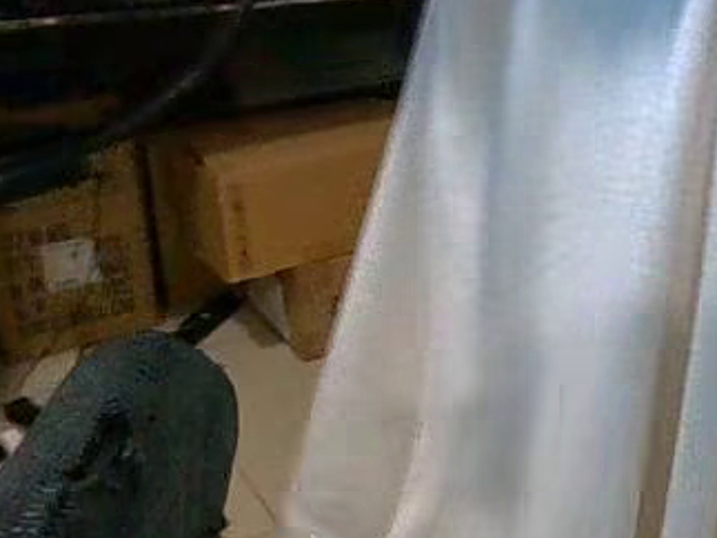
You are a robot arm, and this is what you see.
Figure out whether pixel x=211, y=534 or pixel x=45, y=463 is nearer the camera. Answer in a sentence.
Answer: I'd say pixel x=45, y=463.
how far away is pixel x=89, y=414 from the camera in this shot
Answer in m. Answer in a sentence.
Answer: The camera is 0.078 meters from pixel x=89, y=414.
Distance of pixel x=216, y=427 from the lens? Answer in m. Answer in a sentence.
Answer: It's 0.095 meters away.
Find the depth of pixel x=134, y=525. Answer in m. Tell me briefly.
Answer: Roughly 0.075 meters.
